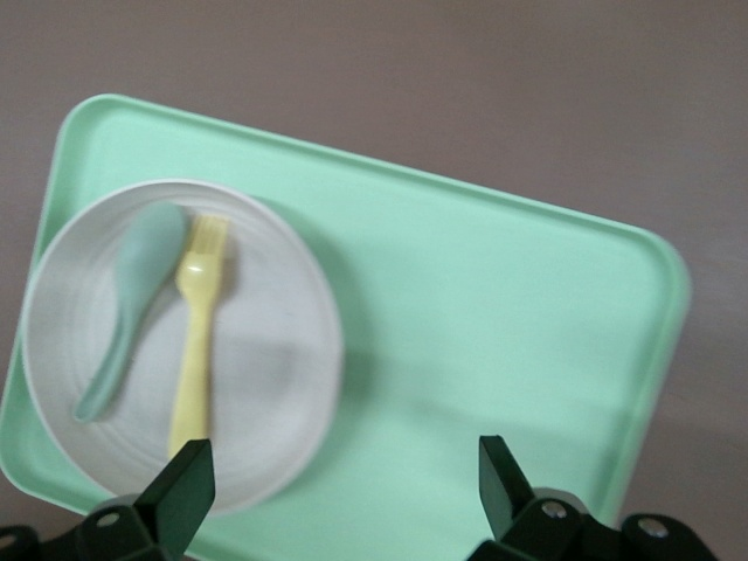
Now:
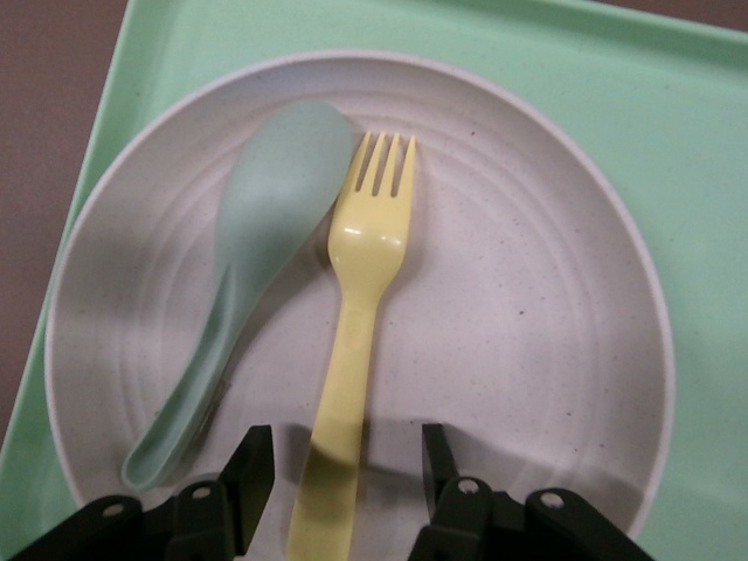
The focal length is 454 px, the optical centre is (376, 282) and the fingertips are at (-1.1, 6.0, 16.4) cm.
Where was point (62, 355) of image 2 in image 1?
[33, 349]
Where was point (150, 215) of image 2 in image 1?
[79, 266]
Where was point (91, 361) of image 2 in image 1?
[51, 351]
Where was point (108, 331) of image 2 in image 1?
[60, 334]
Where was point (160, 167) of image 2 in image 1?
[82, 240]
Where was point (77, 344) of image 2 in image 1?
[42, 342]
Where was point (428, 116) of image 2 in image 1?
[230, 207]
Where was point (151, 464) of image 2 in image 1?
[89, 408]
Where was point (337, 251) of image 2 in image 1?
[185, 285]
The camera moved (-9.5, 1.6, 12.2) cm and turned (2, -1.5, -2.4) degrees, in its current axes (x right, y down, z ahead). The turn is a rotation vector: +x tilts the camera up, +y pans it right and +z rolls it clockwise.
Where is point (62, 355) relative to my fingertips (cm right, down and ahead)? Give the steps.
In image 1: (33, 349)
Lens distortion: small, but the point shifts too little to triangulate reliably
Depth ≈ 15.4 cm
Right of the camera ≈ -10.8 cm
Down from the camera ≈ 2.5 cm
Offset = (right, down, depth) − fingertips = (-10.8, 2.5, 15.4) − (-1.1, 6.0, 16.4) = (-9.7, -3.5, -1.0) cm
Between the fingers? no
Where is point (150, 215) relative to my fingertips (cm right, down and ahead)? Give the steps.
In image 1: (79, 266)
Lens distortion: small
With the camera's turn undone = (79, 266) rotated by (-2, 1.5, 2.4) degrees = (97, 270)
Parallax in y = 270 − 215 = 55 px
Pixels from centre = 270 − 282 = -12 px
Depth = (focal length × move down − pixels from centre × move ahead) / parallax = (454 × 1.6 − (-12) × 12.2) / 55 = (726.4 − (-146.4)) / 55 = 872.8 / 55 = 15.9 cm
Right of the camera = (x − centre x) × depth / focal length = (150 − 376) × 15.9 / 454 = -7.9 cm
Down from the camera = (y − centre y) × depth / focal length = (215 − 282) × 15.9 / 454 = -2.3 cm
Offset = (right, down, depth) − fingertips = (-7.9, -2.3, 15.9) − (-1.1, 6.0, 16.4) = (-6.8, -8.3, -0.5) cm
Between the fingers? no
